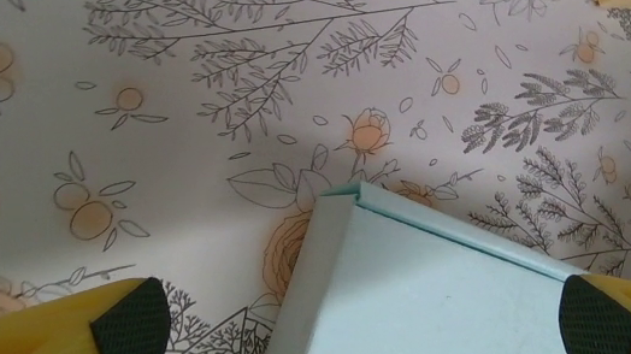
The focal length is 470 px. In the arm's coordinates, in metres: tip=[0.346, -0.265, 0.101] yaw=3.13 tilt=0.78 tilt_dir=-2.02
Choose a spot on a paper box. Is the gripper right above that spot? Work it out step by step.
Paper box: at (418, 313)
Going straight down, the gripper lands at: (272, 273)
Offset right in the image ~ 0.036 m
Offset up in the image ~ -0.011 m
Image right, in the arm's axes = (cos(yaw), sin(yaw)) = (cos(3.13), sin(3.13)) = (-1.000, 0.012)
Image up, in the arm's axes = (-sin(yaw), cos(yaw)) = (-0.012, -1.000)
Move = offset right * image right + offset up * image up = 0.036 * (-1.000, 0.012) + (-0.011) * (-0.012, -1.000) = (-0.036, 0.011) m
Goal = tip + move = (0.346, -0.265) + (-0.036, 0.011) = (0.310, -0.254) m
Length of the move = sqrt((-0.036)**2 + 0.011**2) = 0.038 m
Lined up (within 0.02 m)? 0.038 >= 0.02, so no
